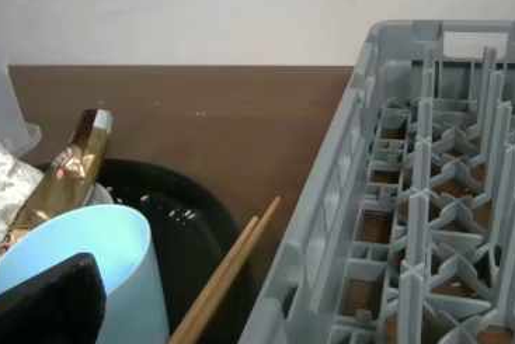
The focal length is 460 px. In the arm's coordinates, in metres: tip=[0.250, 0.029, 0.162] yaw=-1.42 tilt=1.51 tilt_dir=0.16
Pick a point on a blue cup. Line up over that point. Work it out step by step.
Blue cup: at (132, 299)
Going straight down, the gripper lands: below the picture
Error right in the picture ~ -0.098 m
Error up in the picture ~ 0.083 m
Picture right, in the arm's axes = (cos(yaw), sin(yaw)) = (cos(-1.42), sin(-1.42)) = (0.150, -0.989)
Picture up, in the arm's axes = (-sin(yaw), cos(yaw)) = (0.989, 0.150)
Move = error right * picture right + error up * picture up = -0.098 * (0.150, -0.989) + 0.083 * (0.989, 0.150) = (0.067, 0.109) m
Target = tip + move = (0.250, 0.029) + (0.067, 0.109) = (0.317, 0.138) m
Distance to move = sqrt(0.067**2 + 0.109**2) = 0.128 m
Lined up before moving (within 0.02 m)? 0.128 >= 0.02, so no
